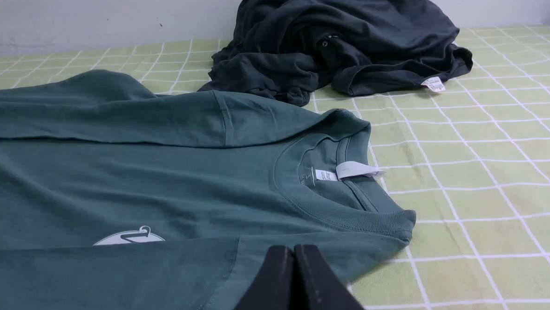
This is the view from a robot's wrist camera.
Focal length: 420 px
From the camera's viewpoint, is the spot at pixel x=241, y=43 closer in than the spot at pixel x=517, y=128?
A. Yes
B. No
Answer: B.
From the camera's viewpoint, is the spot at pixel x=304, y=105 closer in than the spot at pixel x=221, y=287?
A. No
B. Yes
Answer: A.
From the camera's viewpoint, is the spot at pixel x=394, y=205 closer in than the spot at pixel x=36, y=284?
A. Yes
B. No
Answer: B.
